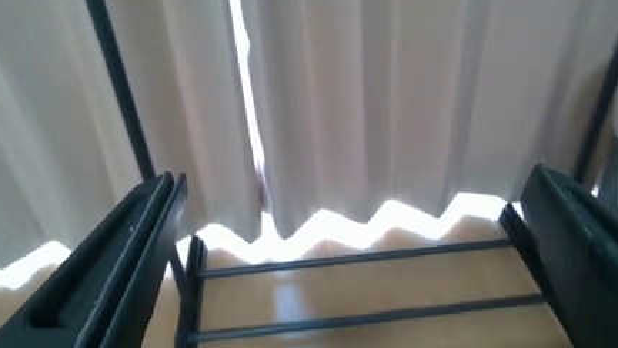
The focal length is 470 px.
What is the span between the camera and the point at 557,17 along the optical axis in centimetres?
87.0

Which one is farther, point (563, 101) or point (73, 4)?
point (563, 101)

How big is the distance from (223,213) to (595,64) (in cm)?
84.7

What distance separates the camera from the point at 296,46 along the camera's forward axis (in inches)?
33.54

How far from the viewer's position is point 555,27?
880mm

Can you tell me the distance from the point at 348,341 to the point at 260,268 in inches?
10.30

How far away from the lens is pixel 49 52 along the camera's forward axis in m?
0.801

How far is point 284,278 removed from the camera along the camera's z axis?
0.997 m

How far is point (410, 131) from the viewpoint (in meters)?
0.987

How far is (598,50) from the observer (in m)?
0.925

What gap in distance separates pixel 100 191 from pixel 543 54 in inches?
37.23

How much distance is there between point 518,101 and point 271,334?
694mm

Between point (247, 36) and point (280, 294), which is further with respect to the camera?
point (280, 294)

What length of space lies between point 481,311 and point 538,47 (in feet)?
1.727

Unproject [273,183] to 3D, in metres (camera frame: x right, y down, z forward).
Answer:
(-0.078, 0.020, 0.990)

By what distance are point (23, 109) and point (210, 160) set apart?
34.4 centimetres

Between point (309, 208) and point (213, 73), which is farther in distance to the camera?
point (309, 208)

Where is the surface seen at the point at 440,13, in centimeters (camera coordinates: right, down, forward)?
(22.9, -28.1, 83.1)

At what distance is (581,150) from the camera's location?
0.805 meters

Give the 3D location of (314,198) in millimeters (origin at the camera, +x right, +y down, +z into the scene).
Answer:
(10, 58, 1069)

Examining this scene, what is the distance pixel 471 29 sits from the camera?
2.797ft
